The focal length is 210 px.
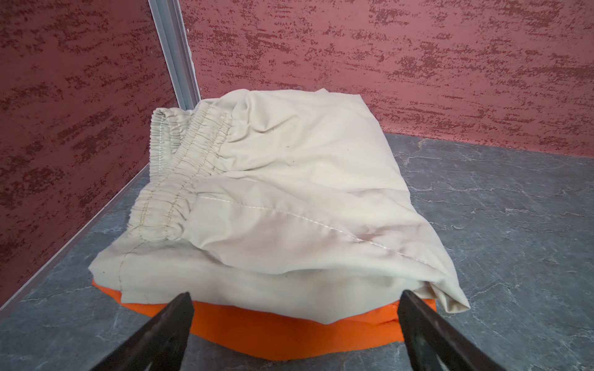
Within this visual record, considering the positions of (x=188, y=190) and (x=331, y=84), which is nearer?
(x=188, y=190)

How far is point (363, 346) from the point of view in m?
0.155

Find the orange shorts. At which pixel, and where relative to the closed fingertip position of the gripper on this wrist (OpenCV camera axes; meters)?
(289,331), offset (-0.003, 0.049, 0.057)

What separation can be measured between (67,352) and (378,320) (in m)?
0.229

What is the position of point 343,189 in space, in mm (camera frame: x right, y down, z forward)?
(56, 6, 239)

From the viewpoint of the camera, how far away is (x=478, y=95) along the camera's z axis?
0.373 m

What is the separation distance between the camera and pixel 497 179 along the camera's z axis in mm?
327

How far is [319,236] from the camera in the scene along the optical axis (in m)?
0.146

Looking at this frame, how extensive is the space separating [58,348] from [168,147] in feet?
0.545

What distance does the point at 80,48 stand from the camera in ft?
0.808

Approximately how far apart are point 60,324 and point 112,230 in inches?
3.26

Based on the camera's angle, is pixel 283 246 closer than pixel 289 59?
Yes

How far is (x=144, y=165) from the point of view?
0.367 m

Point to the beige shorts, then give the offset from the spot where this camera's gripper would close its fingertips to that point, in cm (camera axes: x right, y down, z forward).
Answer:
(289, 179), offset (-0.4, -5.5, 11.8)

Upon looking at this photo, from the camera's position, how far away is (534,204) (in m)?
0.291

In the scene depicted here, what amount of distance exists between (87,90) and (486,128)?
0.652 m

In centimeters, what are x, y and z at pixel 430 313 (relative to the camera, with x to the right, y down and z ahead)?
(5.0, 4.5, 7.7)

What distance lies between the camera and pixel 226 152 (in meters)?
0.227
